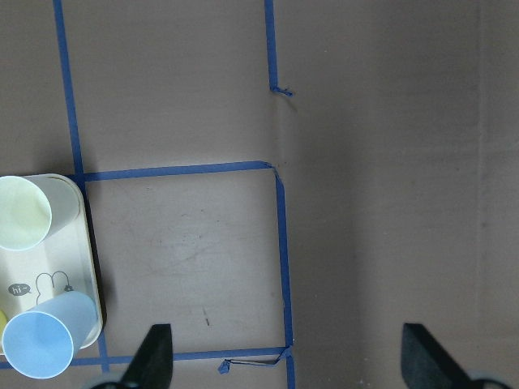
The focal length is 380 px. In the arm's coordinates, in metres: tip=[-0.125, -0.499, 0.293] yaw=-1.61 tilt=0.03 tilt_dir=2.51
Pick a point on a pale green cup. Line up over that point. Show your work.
Pale green cup: at (23, 213)
Spot straight below the gripper: (276, 211)
Error right in the image ≈ -0.307 m
Error up in the image ≈ 0.000 m
Image right, in the arm's axes = (cos(yaw), sin(yaw)) = (cos(-1.61), sin(-1.61)) = (-0.039, -0.999)
Image up, in the arm's axes = (-sin(yaw), cos(yaw)) = (0.999, -0.039)
Move = error right × image right + error up × image up = -0.307 × (-0.039, -0.999) + 0.000 × (0.999, -0.039) = (0.012, 0.307) m
Target = tip + move = (-0.125, -0.499) + (0.012, 0.307) = (-0.113, -0.192) m
Distance to move = √(0.012² + 0.307²) = 0.307 m
Lined up to begin with (within 0.02 m)? 0.307 ≥ 0.02, so no
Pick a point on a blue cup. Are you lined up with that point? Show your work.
Blue cup: at (41, 344)
Spot straight below the gripper: (276, 211)
Error right in the image ≈ -0.275 m
Error up in the image ≈ -0.149 m
Image right, in the arm's axes = (cos(yaw), sin(yaw)) = (cos(-1.61), sin(-1.61)) = (-0.039, -0.999)
Image up, in the arm's axes = (-sin(yaw), cos(yaw)) = (0.999, -0.039)
Move = error right × image right + error up × image up = -0.275 × (-0.039, -0.999) + (-0.149) × (0.999, -0.039) = (-0.138, 0.281) m
Target = tip + move = (-0.125, -0.499) + (-0.138, 0.281) = (-0.263, -0.218) m
Distance to move = √((-0.138)² + 0.281²) = 0.313 m
Lined up (within 0.02 m)? 0.313 ≥ 0.02, so no
